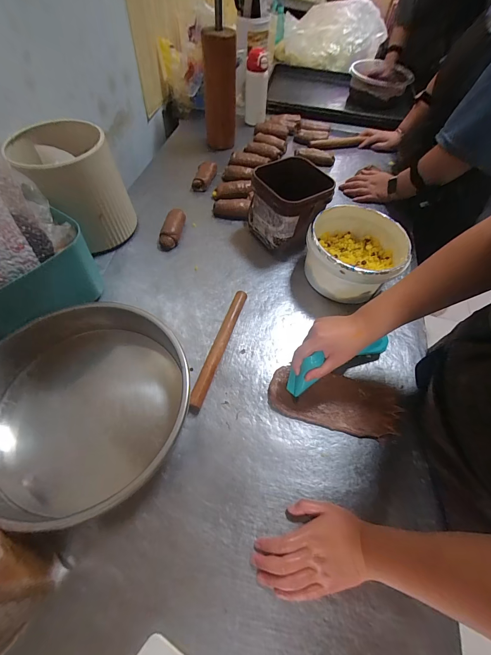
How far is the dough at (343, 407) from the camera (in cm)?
51.9
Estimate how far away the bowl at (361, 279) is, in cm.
63.5
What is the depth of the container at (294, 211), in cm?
68.7
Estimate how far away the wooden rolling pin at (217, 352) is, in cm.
55.4
